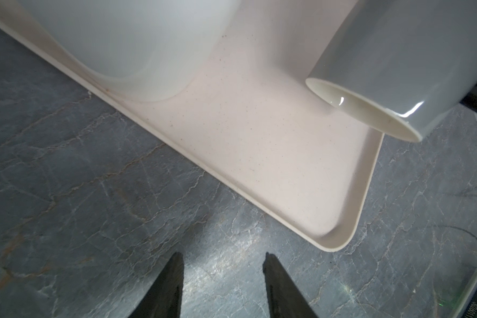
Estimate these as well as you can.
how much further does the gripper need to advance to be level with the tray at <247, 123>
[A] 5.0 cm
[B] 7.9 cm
B
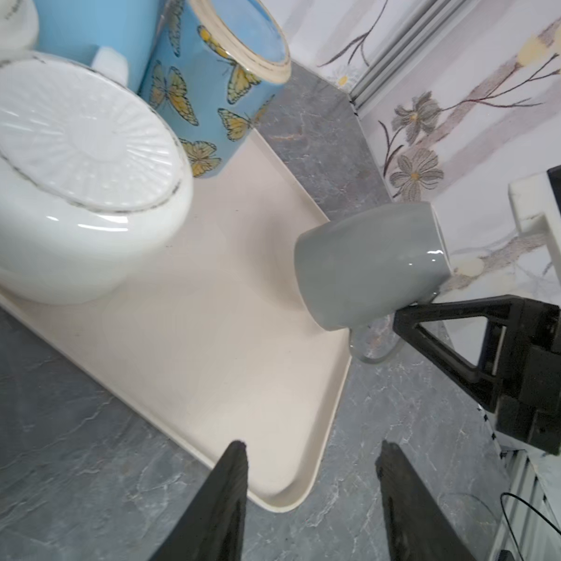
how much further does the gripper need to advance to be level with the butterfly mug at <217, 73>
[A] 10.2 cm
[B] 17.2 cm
B
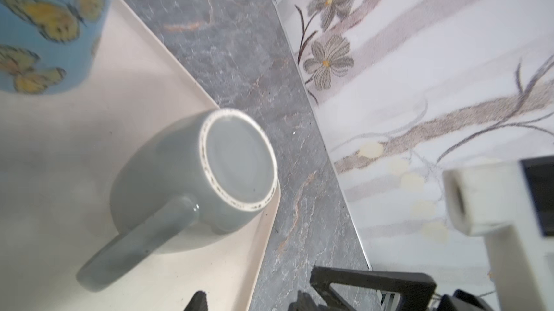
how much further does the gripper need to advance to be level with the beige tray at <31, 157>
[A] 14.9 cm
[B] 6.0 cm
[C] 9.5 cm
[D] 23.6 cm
B
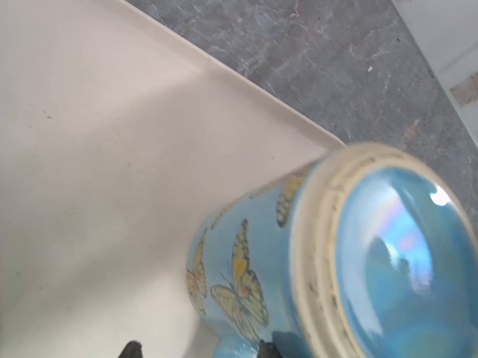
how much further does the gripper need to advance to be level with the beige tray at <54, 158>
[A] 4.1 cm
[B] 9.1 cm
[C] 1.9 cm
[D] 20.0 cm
B
